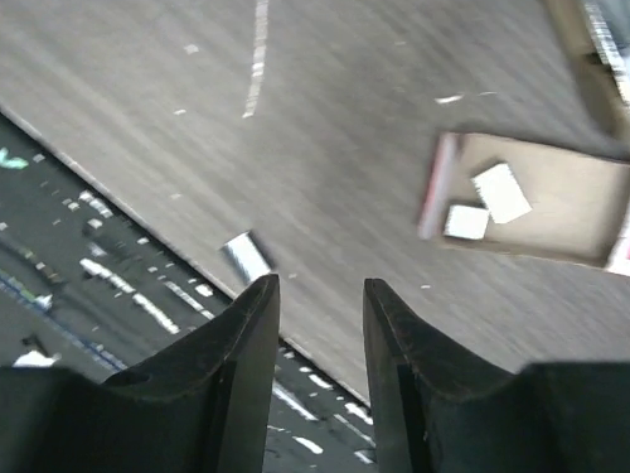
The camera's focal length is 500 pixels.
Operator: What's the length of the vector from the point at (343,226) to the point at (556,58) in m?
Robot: 0.094
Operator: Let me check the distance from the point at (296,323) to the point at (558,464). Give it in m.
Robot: 0.176
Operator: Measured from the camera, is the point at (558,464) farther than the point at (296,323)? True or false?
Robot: False.
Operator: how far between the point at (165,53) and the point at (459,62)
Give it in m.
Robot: 0.104
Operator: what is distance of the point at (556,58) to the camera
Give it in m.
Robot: 0.161
